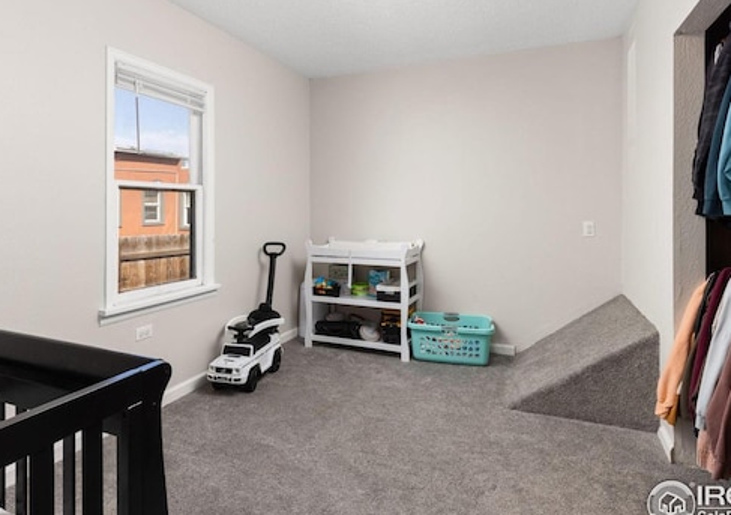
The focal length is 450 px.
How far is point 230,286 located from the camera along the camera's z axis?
3292 millimetres

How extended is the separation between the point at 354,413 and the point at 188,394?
3.55 feet

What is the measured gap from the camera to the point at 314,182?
4237 millimetres

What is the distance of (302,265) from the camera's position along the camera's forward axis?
4175mm

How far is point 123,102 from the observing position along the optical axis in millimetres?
2503

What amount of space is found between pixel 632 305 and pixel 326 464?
2204mm

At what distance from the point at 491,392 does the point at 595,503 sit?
1.14 meters

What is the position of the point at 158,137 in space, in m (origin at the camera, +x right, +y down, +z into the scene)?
(-1.30, -0.76, 2.77)

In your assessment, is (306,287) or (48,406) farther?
(306,287)

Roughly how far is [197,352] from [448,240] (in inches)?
83.8

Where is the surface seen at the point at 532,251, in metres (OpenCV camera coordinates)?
(1.30, -0.06, 3.60)

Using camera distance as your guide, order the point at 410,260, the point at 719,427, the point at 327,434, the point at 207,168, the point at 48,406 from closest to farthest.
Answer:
1. the point at 48,406
2. the point at 719,427
3. the point at 327,434
4. the point at 207,168
5. the point at 410,260

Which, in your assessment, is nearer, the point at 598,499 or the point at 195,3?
the point at 598,499

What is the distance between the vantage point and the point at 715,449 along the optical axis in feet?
5.37

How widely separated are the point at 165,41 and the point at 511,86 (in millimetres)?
2511

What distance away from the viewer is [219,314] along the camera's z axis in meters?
3.20

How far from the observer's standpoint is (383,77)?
3.89 metres

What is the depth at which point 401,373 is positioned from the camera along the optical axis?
3.32 meters

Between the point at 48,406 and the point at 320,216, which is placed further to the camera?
the point at 320,216

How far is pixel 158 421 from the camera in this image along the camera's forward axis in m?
0.96

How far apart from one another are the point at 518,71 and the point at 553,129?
1.75ft

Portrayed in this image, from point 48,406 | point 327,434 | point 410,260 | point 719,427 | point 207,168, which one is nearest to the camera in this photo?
point 48,406

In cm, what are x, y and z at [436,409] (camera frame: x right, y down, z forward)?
(41, 88, 271)
